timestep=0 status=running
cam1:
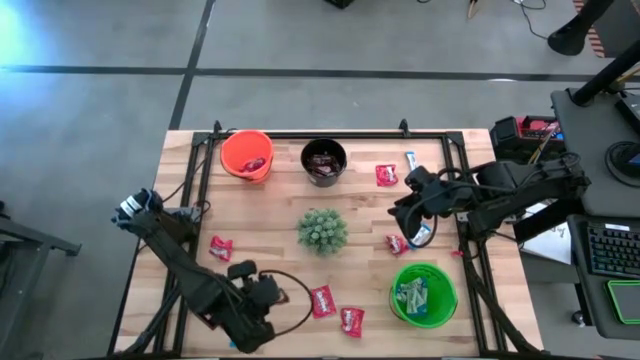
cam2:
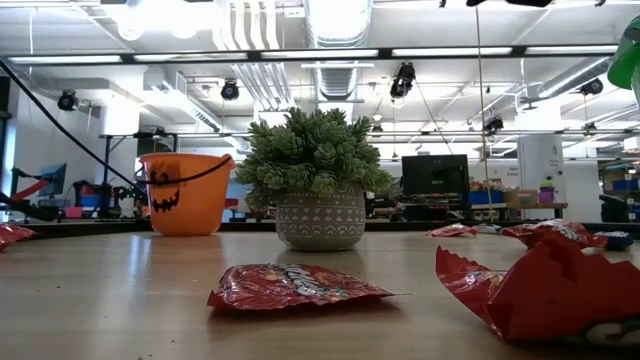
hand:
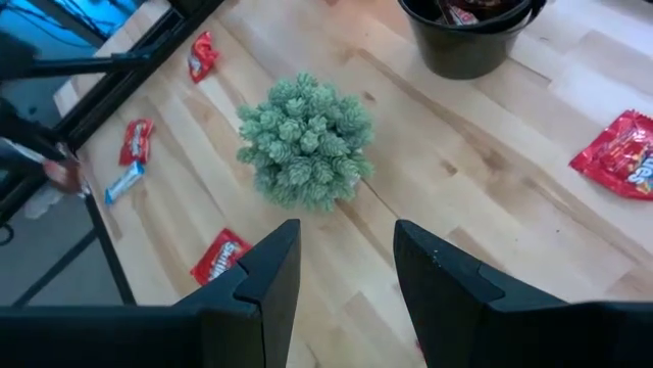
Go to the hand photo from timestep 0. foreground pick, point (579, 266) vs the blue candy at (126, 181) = point (579, 266)
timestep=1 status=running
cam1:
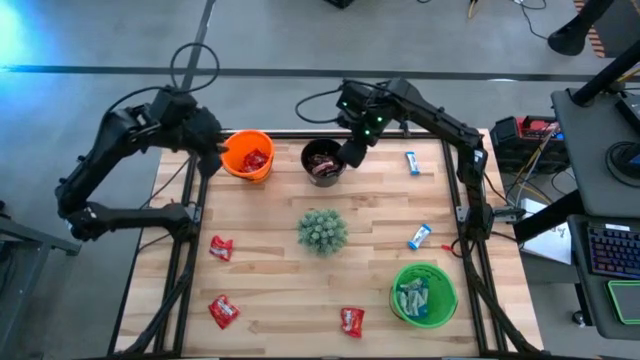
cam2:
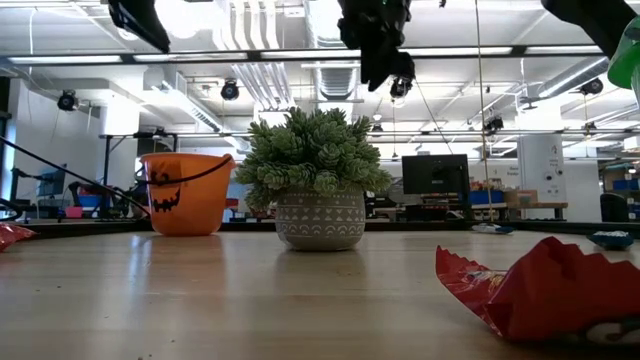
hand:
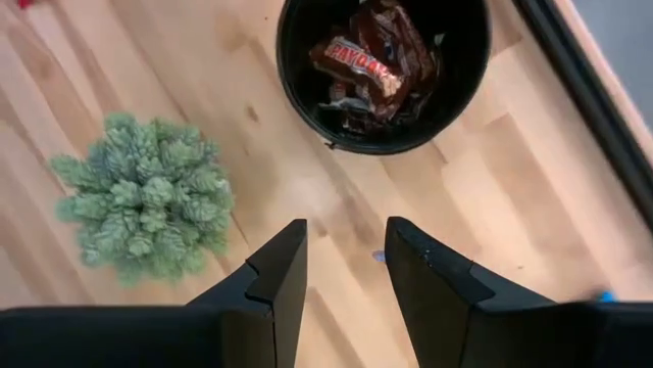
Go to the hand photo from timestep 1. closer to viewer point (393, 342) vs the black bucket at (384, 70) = black bucket at (384, 70)
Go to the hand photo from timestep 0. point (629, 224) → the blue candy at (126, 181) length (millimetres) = 659
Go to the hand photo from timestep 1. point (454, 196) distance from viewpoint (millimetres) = 341
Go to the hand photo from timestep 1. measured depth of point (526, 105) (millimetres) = 322
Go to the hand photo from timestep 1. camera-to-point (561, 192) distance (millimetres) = 325
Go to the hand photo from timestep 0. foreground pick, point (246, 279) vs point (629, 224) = point (246, 279)
